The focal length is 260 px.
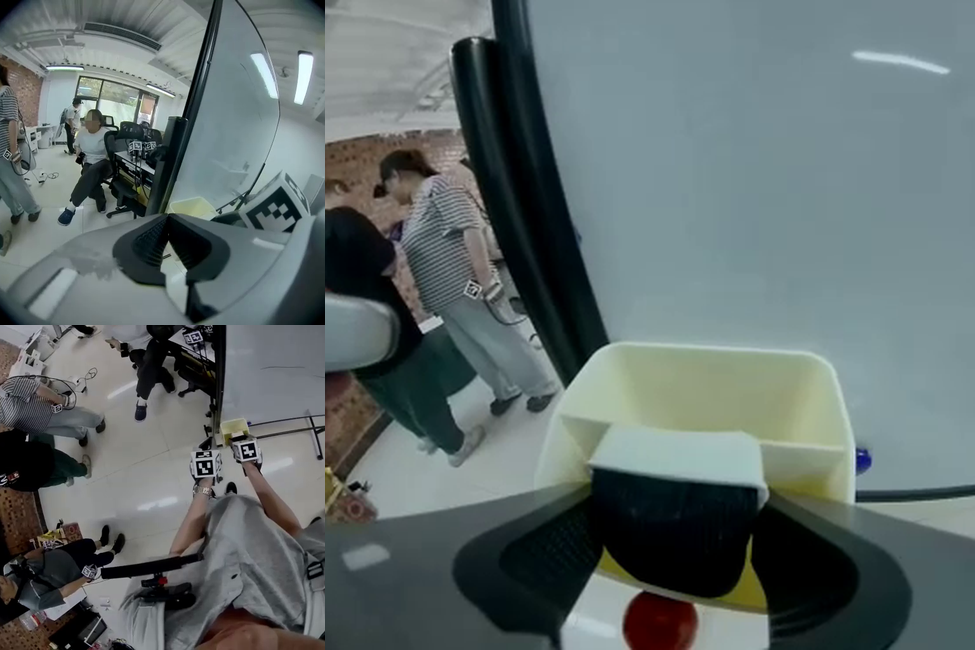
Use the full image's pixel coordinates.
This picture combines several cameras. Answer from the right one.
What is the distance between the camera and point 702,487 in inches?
2.82

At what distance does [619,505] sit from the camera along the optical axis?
0.078 m

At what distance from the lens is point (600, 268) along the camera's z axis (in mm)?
128

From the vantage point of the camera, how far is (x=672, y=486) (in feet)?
0.244

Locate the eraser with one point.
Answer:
[679,459]

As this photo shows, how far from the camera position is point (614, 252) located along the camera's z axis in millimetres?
122

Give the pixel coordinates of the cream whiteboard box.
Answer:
[719,386]

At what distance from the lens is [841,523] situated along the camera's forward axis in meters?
0.052

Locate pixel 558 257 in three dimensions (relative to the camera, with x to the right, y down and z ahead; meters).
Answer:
(-0.044, -0.032, 0.123)

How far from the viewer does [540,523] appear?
0.061 metres

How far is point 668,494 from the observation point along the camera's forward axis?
7.4cm

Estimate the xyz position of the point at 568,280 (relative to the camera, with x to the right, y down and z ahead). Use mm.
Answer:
(-40, -22, 129)
